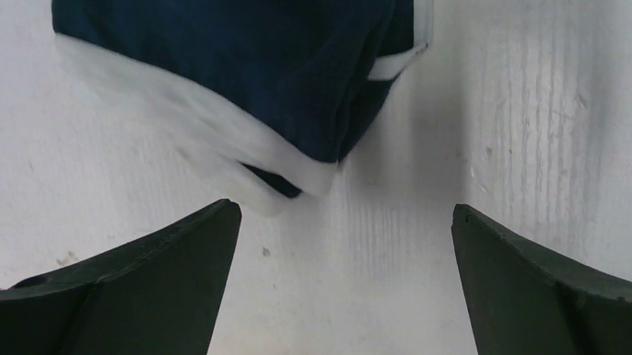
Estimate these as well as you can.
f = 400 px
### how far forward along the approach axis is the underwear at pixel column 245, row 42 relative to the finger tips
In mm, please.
61

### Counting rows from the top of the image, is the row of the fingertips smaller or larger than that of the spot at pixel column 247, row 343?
smaller

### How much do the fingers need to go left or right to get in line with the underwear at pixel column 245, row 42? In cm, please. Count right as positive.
-4

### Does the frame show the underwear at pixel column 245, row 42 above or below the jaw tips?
above

